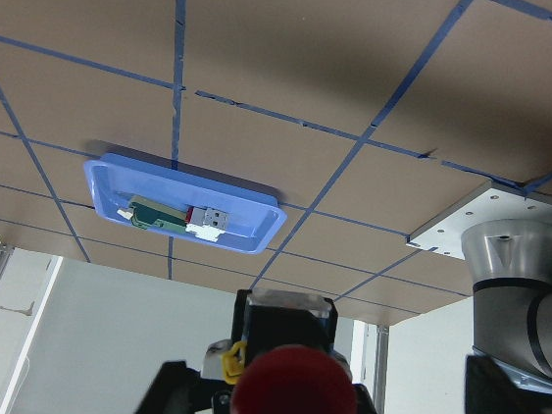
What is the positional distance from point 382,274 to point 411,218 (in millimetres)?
312

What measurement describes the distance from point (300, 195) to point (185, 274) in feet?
2.206

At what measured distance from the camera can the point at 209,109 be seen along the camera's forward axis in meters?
0.579

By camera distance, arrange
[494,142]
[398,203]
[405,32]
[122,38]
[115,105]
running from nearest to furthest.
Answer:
[405,32]
[122,38]
[494,142]
[115,105]
[398,203]

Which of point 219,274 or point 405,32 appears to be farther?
point 219,274

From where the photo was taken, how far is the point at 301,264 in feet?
3.544

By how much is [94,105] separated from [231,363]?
1.680 feet

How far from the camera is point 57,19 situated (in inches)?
18.86

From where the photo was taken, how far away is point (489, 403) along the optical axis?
12.6 cm

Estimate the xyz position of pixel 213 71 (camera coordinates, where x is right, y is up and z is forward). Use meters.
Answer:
(-0.070, 0.152, 0.512)

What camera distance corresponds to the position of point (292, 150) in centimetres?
63.2

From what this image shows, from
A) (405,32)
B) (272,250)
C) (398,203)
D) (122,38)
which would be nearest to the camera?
(405,32)

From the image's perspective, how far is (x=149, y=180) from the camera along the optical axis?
0.788 meters

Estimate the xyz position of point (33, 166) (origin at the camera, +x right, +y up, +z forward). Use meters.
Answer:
(-0.430, 0.072, 0.822)

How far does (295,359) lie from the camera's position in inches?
5.46

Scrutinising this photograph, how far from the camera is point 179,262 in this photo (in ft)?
4.014

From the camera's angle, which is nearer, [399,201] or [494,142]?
[494,142]

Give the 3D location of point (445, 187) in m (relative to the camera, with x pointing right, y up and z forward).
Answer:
(0.246, 0.028, 0.654)

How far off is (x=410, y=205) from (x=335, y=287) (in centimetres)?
52.7

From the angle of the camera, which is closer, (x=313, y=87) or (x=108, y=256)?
(x=313, y=87)

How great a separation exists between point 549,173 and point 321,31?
1.196 feet

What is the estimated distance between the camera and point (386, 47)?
1.437 feet

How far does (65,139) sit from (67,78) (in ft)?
0.539
